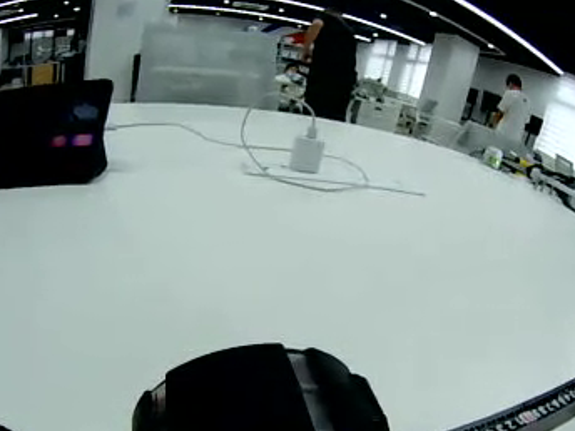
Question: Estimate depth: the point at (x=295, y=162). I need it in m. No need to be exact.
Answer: 0.53

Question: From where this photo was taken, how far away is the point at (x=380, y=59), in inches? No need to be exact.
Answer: 248

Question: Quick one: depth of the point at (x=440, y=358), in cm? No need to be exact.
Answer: 22

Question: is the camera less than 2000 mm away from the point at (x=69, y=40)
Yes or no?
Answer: No

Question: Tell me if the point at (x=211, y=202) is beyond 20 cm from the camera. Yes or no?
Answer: Yes

